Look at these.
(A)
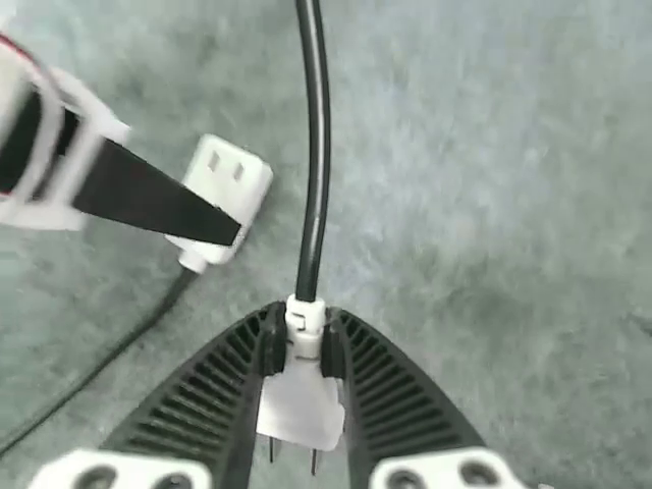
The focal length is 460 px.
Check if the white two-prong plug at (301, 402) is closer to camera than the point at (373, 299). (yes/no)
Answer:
yes
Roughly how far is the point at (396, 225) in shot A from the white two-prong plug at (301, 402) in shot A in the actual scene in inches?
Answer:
Approximately 4.2 inches.
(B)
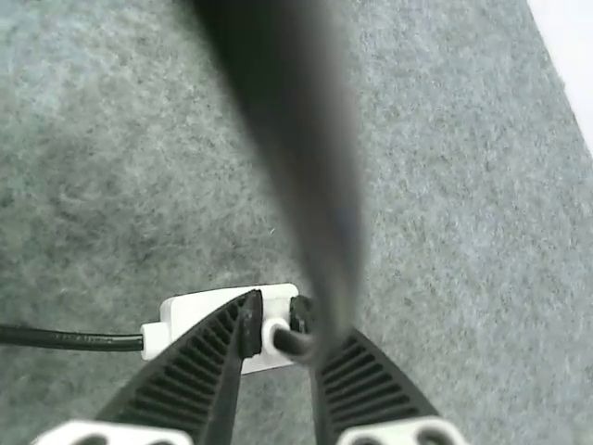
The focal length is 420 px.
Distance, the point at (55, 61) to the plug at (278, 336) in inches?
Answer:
I'd say 5.1 inches.
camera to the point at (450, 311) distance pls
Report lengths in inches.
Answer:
Depth: 8.9 inches.
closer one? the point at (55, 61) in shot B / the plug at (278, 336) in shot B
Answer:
It's the plug at (278, 336) in shot B.
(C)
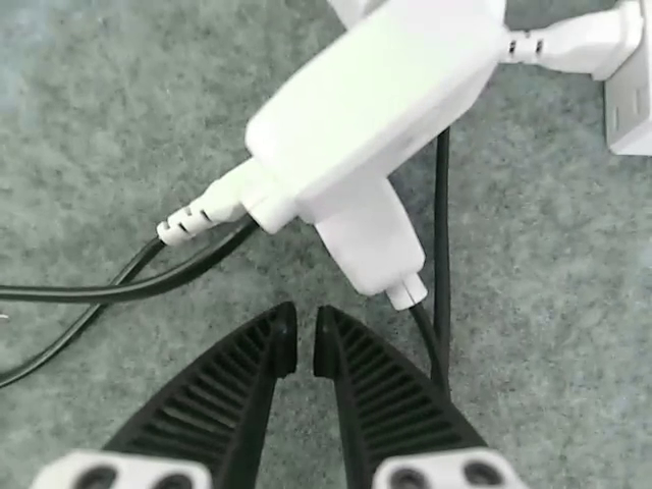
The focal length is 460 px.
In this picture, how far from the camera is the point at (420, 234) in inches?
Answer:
The point at (420, 234) sits about 5.3 inches away.
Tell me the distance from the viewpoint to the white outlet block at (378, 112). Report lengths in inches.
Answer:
Roughly 3.1 inches.
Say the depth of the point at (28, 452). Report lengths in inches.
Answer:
Around 5.0 inches.
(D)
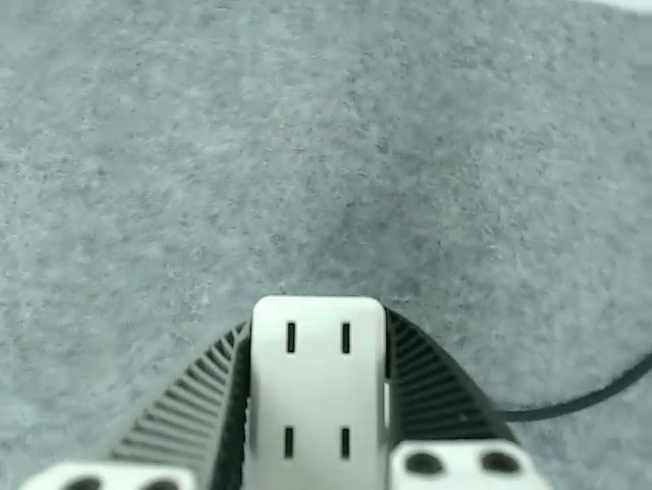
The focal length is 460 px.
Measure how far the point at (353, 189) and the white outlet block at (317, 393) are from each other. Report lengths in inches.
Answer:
approx 5.0 inches
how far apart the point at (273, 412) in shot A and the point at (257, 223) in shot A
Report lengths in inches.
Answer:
Approximately 4.2 inches.
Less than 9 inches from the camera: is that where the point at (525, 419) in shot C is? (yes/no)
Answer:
yes
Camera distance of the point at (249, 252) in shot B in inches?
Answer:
7.1 inches, roughly.
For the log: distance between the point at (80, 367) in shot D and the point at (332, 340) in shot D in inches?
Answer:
Close to 5.5 inches.
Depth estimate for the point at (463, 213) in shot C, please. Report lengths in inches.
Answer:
5.3 inches from the camera.
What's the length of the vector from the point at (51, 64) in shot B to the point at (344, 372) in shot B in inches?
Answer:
My estimate is 5.9 inches.
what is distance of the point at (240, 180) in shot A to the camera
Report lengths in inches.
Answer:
About 8.1 inches from the camera.
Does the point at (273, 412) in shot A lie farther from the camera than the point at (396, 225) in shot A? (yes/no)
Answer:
no
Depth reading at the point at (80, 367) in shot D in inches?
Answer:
7.7 inches, roughly.
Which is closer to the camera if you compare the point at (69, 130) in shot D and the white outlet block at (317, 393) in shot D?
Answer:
That's the white outlet block at (317, 393) in shot D.
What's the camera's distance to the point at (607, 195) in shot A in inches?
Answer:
Roughly 8.5 inches from the viewpoint.
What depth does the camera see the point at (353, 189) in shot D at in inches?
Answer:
Somewhere near 8.5 inches.
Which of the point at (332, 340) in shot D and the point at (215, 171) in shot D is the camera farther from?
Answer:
The point at (215, 171) in shot D, by depth.
